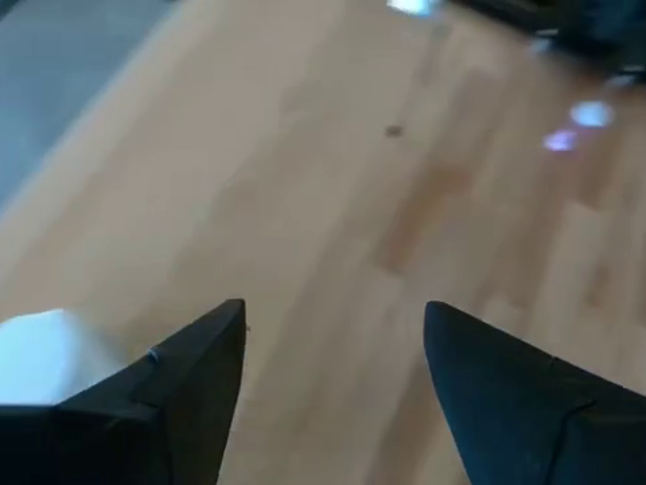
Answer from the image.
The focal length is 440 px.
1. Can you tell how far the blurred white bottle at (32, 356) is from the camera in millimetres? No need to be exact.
165
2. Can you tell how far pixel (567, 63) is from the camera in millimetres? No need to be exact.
554
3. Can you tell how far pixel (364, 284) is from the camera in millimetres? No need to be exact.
429
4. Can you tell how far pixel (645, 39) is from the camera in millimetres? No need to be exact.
523
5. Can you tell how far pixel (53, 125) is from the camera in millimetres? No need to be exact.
1386
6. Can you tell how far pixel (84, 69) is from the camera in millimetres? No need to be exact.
1469
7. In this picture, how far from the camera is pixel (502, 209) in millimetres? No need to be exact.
474
